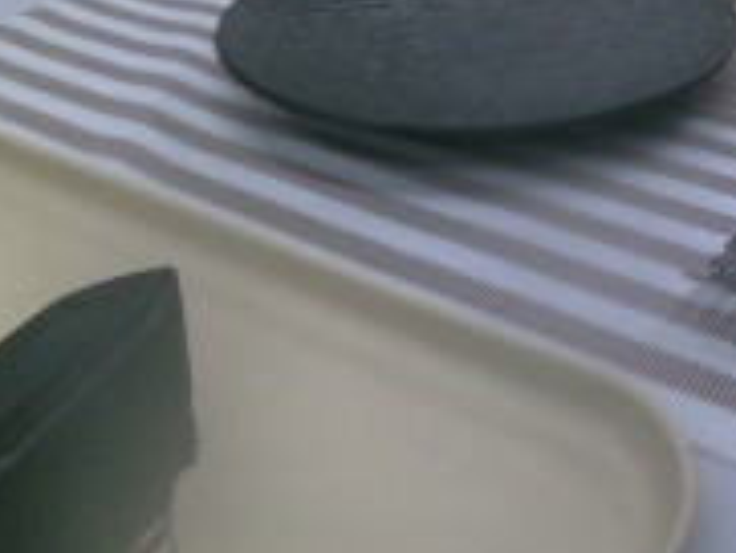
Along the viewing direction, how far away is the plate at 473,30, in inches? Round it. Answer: 15 inches
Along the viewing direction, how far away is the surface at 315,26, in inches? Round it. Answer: 15 inches
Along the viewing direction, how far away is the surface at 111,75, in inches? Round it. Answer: 15 inches
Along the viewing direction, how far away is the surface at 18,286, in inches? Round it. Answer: 10 inches
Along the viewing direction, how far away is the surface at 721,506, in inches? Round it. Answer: 7 inches
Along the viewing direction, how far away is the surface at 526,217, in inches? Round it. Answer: 11 inches
